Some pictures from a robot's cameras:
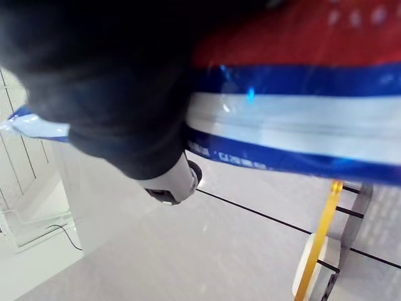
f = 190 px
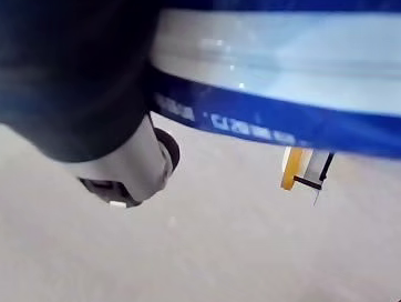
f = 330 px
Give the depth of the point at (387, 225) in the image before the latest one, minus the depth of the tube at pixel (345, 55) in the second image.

25.6 cm

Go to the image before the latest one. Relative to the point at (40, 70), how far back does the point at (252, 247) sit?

~45.4 cm

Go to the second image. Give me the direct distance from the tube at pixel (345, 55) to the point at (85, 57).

~4.9 cm

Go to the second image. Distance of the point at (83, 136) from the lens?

~7.3 cm

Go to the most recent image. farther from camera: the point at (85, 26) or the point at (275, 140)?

the point at (275, 140)

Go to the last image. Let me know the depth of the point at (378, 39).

~6.1 cm

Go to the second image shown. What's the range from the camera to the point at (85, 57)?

~6.0 cm

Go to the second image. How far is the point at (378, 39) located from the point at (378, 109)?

~1.3 cm

